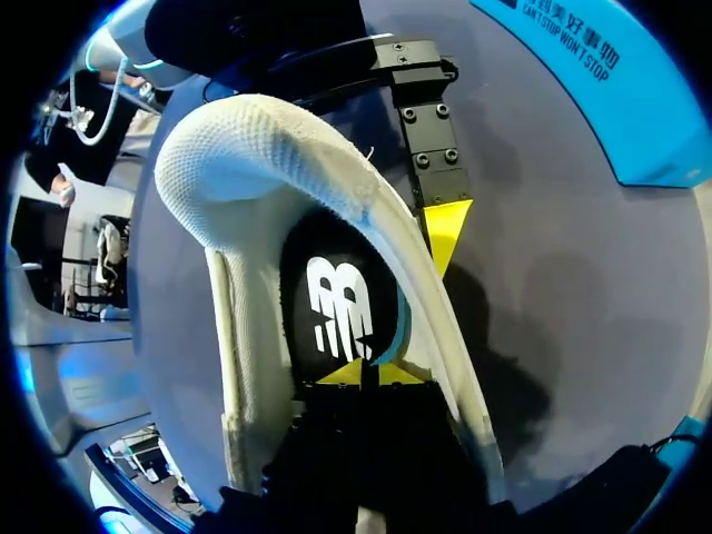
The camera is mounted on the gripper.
which farther pixel (422, 289) vs pixel (526, 147):
Pixel (526, 147).
depth reading for pixel (457, 98):
138 millimeters.
depth of pixel (482, 278):
129 millimeters.
pixel (436, 121) camera distance:
77 millimeters.
pixel (514, 134) depth from viewpoint:
128 millimeters.
lens-to-pixel (564, 333) distance:
113 millimeters.
pixel (457, 98) / pixel (514, 134) distance:
53 millimeters.
estimated 3D distance, pixel (436, 121) to pixel (482, 278):
91 millimeters.
